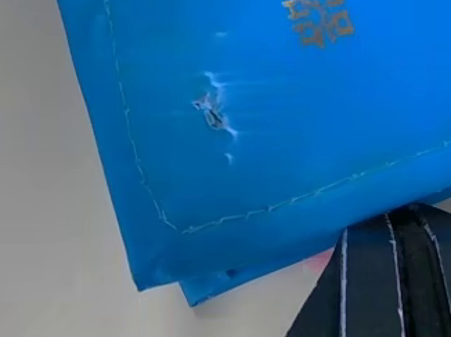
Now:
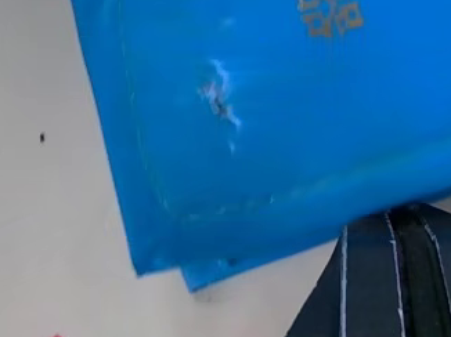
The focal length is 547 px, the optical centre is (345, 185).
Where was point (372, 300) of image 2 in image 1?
on the gripper
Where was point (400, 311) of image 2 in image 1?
on the gripper
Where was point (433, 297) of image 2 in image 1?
on the gripper
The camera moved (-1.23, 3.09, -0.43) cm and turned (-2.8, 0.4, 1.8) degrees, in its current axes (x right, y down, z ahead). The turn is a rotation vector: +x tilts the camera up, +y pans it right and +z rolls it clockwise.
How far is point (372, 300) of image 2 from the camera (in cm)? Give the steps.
In image 1: it moves with the camera, so can't triangulate
Estimated depth ≈ 6.7 cm
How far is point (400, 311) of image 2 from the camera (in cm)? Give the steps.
In image 1: it moves with the camera, so can't triangulate
Estimated depth ≈ 6.5 cm
